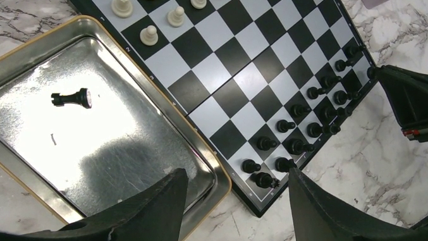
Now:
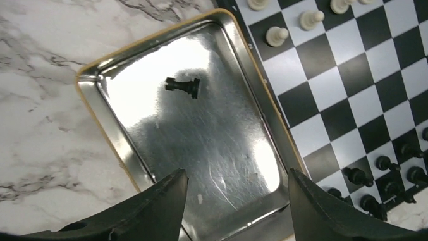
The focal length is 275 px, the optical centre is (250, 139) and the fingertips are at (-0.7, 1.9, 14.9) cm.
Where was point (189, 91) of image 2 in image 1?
[79, 102]
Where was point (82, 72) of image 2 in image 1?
out of view
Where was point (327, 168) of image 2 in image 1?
[235, 142]
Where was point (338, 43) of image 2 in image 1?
[208, 33]
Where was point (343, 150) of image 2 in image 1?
[244, 123]
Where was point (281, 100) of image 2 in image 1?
[172, 91]
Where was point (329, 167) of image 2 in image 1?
[236, 141]
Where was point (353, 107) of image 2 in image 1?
[240, 85]
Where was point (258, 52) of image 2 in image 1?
[137, 54]
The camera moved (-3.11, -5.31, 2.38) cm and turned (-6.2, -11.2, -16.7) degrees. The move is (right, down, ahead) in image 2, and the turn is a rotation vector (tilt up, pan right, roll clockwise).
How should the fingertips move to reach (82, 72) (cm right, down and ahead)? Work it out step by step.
Match in image 1: out of view, so can't triangulate
Estimated depth ~ 17.3 cm
Right of the camera ~ -10.7 cm
Down from the camera ~ -4.3 cm
Offset = (right, down, depth) - fingertips = (-10.7, -4.3, 17.3) - (-0.7, 1.9, 14.9) = (-10.0, -6.2, 2.4) cm
Between the fingers? no
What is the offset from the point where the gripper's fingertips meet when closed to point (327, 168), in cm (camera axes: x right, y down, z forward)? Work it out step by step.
Match in image 1: (235, 142)
Lens distortion: small
Without the rotation = (235, 142) rotated by (6.2, 11.2, 16.7) degrees = (293, 116)
Shift in y = 116 - 168 = -52 px
Pixels from centre = 116 - 139 = -23 px
Depth = (focal length * move down - pixels from centre * move ahead) / shift = (275 * (-5.31) - (-23) * 2.38) / (-52) = (-1460.25 - (-54.74)) / (-52) = -1405.51 / (-52) = 27.0 cm
Right of the camera = (x - centre x) * depth / focal length = (327 - 250) * 27.0 / 275 = 7.6 cm
Down from the camera = (y - centre y) * depth / focal length = (168 - 139) * 27.0 / 275 = 2.8 cm
Offset = (right, down, depth) - fingertips = (7.6, 2.8, 27.0) - (-0.7, 1.9, 14.9) = (8.3, 0.9, 12.1) cm
Between the fingers? no
